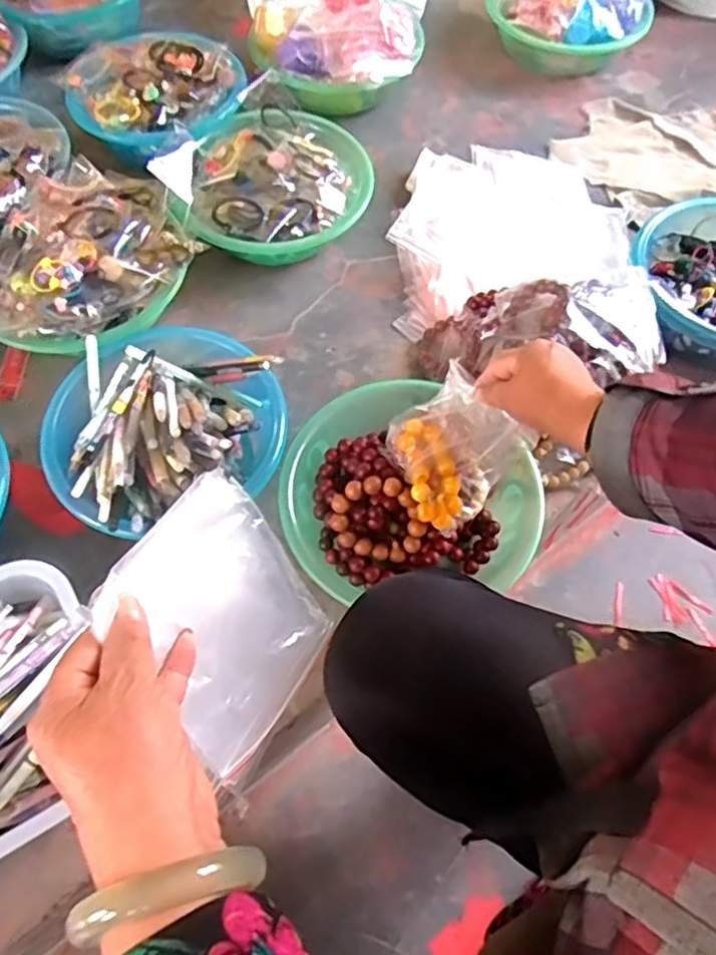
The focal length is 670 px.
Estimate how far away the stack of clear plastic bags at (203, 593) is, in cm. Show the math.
Endpoints: (144, 534), (286, 708)
Real size ≈ 12.8 cm
Size in pixels = √((286 − 144)² + (708 − 534)²) = 225 px
Distance from the camera = focal length × real size ÷ size in pixels = 670 × 12.8 ÷ 225 = 38.1 cm
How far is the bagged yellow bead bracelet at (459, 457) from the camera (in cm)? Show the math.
Endpoints: (512, 418), (416, 517)
Real size ≈ 12.4 cm
Size in pixels = √((512 − 416)² + (517 − 418)²) = 138 px
Distance from the camera = focal length × real size ÷ size in pixels = 670 × 12.4 ÷ 138 = 60.2 cm
